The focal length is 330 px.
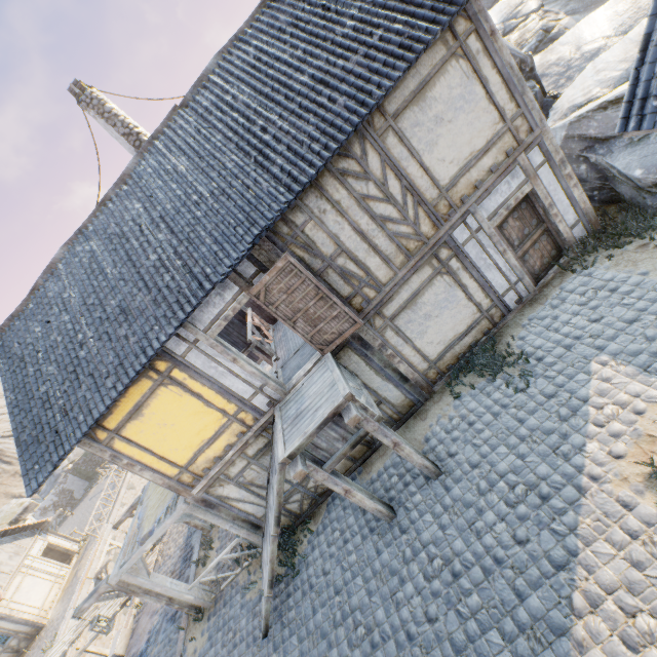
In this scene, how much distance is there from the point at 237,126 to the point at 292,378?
5588 mm

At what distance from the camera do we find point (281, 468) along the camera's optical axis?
606 centimetres

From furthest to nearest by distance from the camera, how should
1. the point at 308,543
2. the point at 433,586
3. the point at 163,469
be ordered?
1. the point at 308,543
2. the point at 163,469
3. the point at 433,586

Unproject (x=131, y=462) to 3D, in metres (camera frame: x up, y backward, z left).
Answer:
(-3.06, -7.50, 4.49)

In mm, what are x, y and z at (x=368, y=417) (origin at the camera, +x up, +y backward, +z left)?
(-1637, -6055, -728)

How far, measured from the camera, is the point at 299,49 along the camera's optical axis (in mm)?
6609

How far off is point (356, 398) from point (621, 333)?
509cm

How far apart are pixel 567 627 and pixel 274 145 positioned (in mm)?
8653

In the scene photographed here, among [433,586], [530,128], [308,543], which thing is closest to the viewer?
[433,586]

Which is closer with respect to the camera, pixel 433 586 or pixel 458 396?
pixel 433 586

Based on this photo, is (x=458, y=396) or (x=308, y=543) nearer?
(x=458, y=396)

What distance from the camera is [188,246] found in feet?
21.0

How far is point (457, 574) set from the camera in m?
5.61

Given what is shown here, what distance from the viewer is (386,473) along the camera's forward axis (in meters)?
8.05

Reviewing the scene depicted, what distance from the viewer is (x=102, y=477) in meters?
36.5

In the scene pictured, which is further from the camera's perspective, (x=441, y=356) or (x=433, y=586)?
(x=441, y=356)

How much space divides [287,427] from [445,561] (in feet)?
12.1

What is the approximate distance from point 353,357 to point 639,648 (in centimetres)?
579

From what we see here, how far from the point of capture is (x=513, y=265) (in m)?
7.72

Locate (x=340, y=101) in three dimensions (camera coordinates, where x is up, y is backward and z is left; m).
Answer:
(3.99, -5.76, -0.21)

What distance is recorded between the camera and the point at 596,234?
7711mm

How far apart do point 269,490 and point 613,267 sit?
9284mm

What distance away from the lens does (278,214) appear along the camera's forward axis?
575 cm
